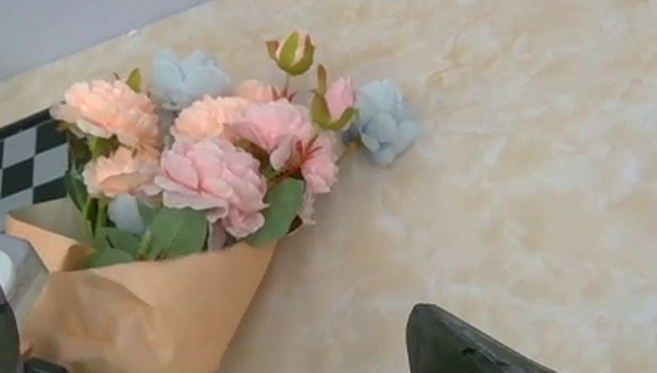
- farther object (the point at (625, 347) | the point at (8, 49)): the point at (8, 49)
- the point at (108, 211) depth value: 42.1 centimeters
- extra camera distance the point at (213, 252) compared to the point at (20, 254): 10.8 centimeters
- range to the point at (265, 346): 47.7 centimeters
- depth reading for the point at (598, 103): 50.6 centimeters
